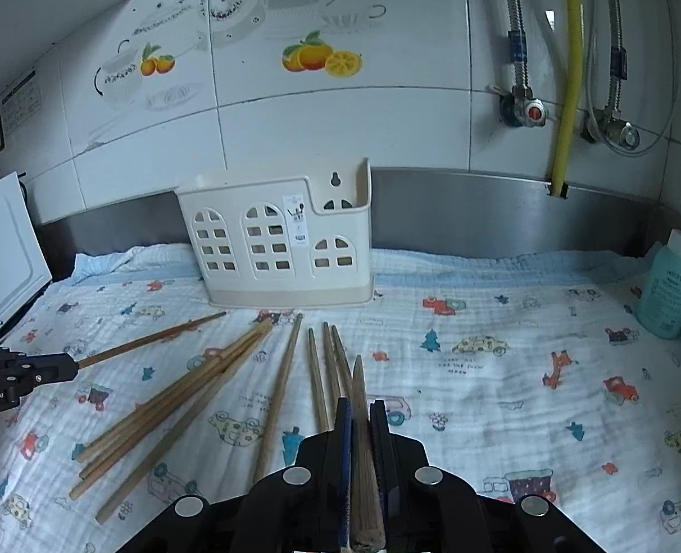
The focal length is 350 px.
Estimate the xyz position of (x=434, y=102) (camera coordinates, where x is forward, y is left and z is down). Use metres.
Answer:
(0.383, -0.112, -0.221)

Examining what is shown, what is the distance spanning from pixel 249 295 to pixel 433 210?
0.812ft

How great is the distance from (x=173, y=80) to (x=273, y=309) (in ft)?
1.22

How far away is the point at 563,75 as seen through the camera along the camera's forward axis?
321mm

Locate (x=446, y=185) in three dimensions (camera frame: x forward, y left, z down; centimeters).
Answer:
(40.8, -13.0, -11.6)

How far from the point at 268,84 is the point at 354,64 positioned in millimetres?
114

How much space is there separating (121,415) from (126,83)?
18.92 inches

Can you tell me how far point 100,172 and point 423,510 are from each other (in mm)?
664

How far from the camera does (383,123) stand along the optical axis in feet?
1.34

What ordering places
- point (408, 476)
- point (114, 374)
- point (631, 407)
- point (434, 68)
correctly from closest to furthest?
point (408, 476) < point (631, 407) < point (114, 374) < point (434, 68)

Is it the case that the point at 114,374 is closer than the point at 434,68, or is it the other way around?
the point at 114,374

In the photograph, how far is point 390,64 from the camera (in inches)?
14.46

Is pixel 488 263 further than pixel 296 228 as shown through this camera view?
Yes

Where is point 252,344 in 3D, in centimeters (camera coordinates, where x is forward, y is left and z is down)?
(31.2, 8.3, 6.3)

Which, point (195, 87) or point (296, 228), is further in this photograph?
point (195, 87)

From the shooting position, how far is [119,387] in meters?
0.28

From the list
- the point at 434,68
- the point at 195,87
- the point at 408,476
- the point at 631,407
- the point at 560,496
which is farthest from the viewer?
the point at 195,87

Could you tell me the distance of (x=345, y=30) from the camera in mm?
351

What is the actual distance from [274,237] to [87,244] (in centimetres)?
47.5

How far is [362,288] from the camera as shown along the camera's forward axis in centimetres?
35.6

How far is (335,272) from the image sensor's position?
0.34m

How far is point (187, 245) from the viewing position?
487 millimetres

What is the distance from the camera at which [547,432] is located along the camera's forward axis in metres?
0.20
